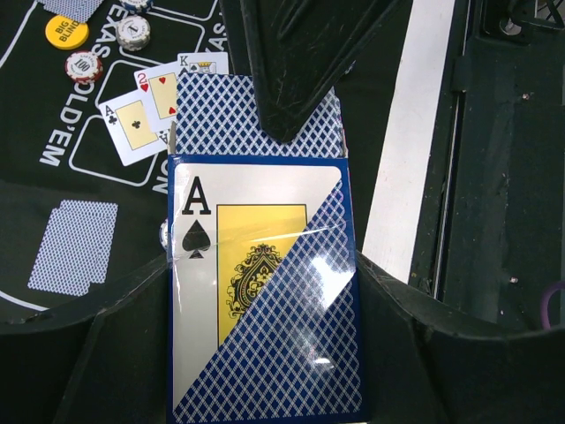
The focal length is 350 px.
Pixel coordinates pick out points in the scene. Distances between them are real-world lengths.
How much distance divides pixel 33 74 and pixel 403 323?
509 mm

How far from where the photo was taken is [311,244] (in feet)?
0.394

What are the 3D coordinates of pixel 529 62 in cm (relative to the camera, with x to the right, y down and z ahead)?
(33.6, -20.7, 46.4)

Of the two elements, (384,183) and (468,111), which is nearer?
(384,183)

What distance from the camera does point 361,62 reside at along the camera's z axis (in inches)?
17.63

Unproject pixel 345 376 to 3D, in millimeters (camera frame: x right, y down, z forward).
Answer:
(15, 36, 78)

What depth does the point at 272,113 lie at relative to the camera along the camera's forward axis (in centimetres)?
12.0

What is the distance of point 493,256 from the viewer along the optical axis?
0.397 meters

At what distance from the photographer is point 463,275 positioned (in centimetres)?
39.0

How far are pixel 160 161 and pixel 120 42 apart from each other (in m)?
0.163

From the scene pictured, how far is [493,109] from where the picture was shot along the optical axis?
443 mm

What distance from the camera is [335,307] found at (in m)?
0.092

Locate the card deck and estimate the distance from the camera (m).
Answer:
(265,257), 0.116 m

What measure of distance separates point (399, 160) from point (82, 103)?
1.264 ft

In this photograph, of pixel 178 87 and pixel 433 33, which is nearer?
pixel 178 87

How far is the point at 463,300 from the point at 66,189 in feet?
1.503

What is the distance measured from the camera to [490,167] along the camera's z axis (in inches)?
16.68

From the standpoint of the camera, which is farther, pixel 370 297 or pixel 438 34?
pixel 438 34
